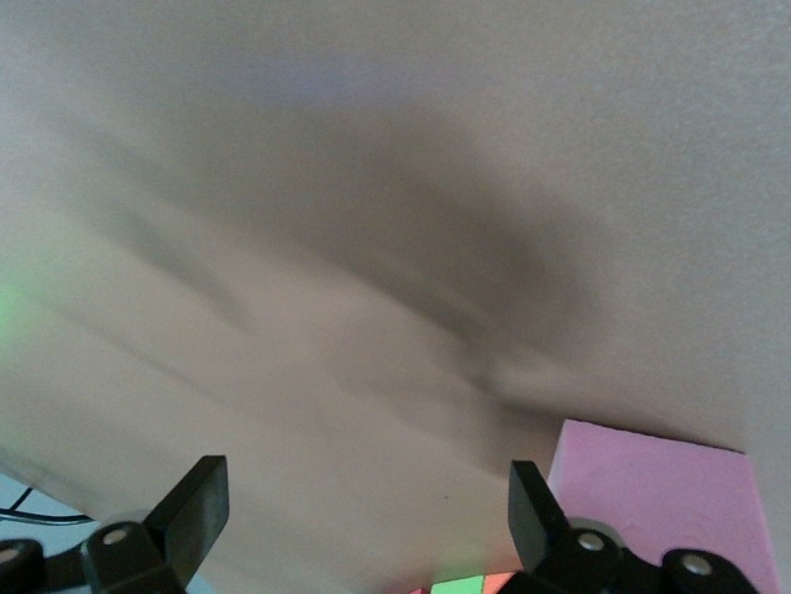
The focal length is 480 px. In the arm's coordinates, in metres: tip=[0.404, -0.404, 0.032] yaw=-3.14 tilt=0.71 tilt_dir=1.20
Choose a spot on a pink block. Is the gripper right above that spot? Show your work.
Pink block: pixel (669, 494)
Spot straight below the gripper: (402, 392)
Offset right in the picture: about 0.093 m
Offset up in the picture: about 0.014 m (measured in the arm's xy plane; from this camera angle, the point appears below the landing spot)
Picture right, in the arm's axes = (cos(yaw), sin(yaw)) = (cos(-3.14), sin(-3.14)) = (-1.000, -0.002)
Picture up, in the arm's axes = (-sin(yaw), cos(yaw)) = (0.002, -1.000)
Move = offset right * picture right + offset up * picture up = 0.093 * (-1.000, -0.002) + 0.014 * (0.002, -1.000) = (-0.093, -0.014) m
Goal = tip + move = (0.404, -0.404) + (-0.093, -0.014) = (0.311, -0.418) m
Distance to move = sqrt((-0.093)^2 + (-0.014)^2) = 0.094 m
Lined up (within 0.02 m)? 0.094 >= 0.02, so no
